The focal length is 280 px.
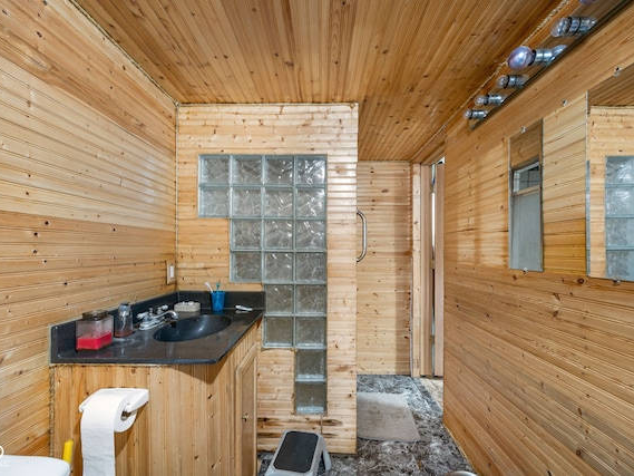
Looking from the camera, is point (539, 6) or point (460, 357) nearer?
point (539, 6)

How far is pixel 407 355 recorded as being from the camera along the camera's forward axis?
3.35 meters

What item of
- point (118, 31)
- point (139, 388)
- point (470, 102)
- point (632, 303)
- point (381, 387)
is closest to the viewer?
point (632, 303)

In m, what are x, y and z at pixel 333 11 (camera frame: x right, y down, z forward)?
(0.08, -1.02, 1.28)

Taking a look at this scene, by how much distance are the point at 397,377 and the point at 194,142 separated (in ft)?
10.4

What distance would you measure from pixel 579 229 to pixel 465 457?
181cm

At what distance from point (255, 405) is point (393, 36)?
2.25m

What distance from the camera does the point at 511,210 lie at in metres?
1.53

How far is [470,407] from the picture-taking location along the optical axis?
1904mm

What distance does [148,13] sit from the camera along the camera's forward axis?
4.24 ft

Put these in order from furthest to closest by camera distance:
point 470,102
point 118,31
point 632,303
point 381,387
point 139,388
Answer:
point 381,387, point 470,102, point 118,31, point 139,388, point 632,303

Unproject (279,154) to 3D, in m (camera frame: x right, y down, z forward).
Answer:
(-0.28, -0.62, 2.12)

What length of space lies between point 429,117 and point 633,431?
215 cm

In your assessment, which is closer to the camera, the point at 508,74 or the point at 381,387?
the point at 508,74

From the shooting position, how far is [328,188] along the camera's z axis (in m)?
2.11

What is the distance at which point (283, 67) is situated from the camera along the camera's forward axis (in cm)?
169

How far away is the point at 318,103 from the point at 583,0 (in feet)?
4.75

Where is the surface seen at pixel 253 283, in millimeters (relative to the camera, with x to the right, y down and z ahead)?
(-474, 341, 2117)

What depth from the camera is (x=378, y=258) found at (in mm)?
3429

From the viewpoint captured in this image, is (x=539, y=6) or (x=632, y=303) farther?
(x=539, y=6)

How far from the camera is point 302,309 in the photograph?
2.12m

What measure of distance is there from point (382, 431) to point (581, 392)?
5.37 ft

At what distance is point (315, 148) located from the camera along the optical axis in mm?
2107
